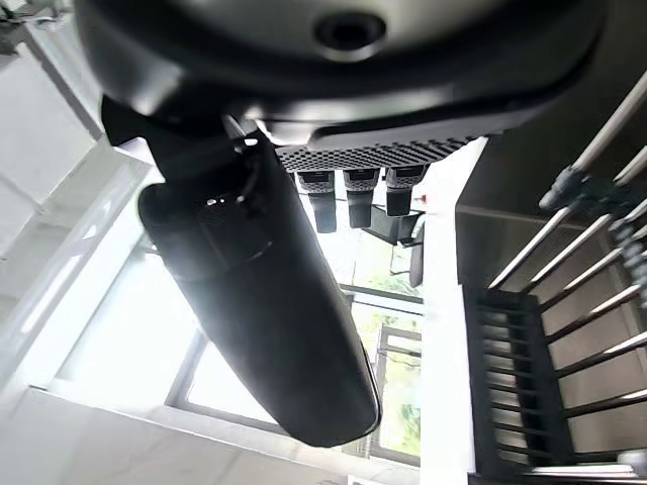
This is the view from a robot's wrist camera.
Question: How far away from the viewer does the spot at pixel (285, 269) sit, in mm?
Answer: about 61 mm

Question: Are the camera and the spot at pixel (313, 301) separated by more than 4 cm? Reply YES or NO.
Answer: YES

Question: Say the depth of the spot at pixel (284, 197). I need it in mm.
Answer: about 59 mm

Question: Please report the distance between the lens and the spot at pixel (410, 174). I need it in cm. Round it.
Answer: about 15 cm

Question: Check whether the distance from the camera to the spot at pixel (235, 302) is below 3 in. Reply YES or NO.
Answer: YES

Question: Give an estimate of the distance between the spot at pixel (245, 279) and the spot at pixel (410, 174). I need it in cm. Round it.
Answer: about 11 cm

